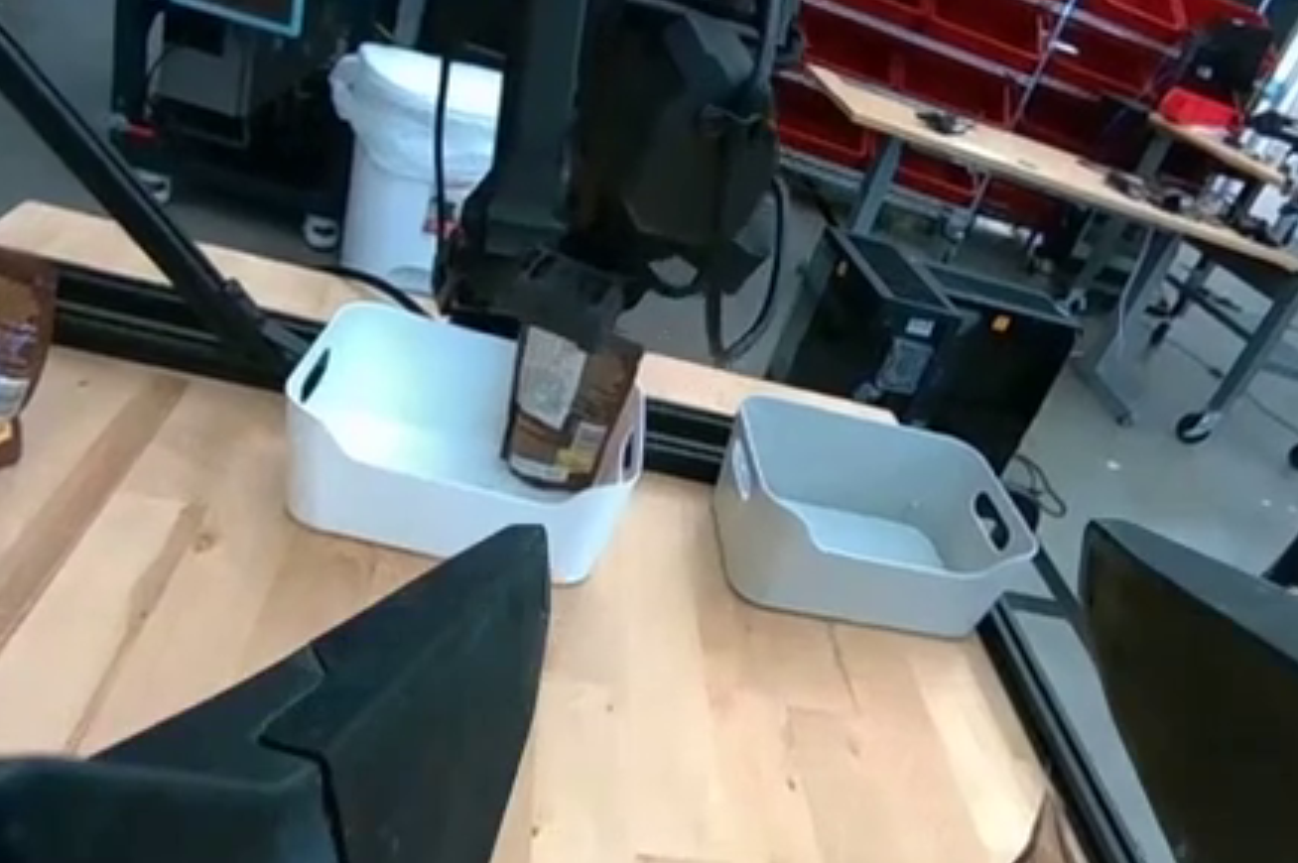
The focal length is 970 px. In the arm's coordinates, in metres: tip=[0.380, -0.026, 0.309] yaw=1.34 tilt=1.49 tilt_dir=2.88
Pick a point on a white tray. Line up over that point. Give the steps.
White tray: at (406, 483)
Going straight down, the gripper lands: below the image
Error right in the image ≈ -0.106 m
Error up in the image ≈ 0.340 m
Image right, in the arm's axes = (cos(yaw), sin(yaw)) = (cos(1.34), sin(1.34)) = (0.229, 0.973)
Image up, in the arm's axes = (-sin(yaw), cos(yaw)) = (-0.973, 0.229)
Move = error right × image right + error up × image up = -0.106 × (0.229, 0.973) + 0.340 × (-0.973, 0.229) = (-0.355, -0.025) m
Target = tip + move = (0.380, -0.026) + (-0.355, -0.025) = (0.025, -0.051) m
Distance to move = √((-0.355)² + (-0.025)²) = 0.356 m
Lined up before moving (within 0.02 m)? 0.356 ≥ 0.02, so no
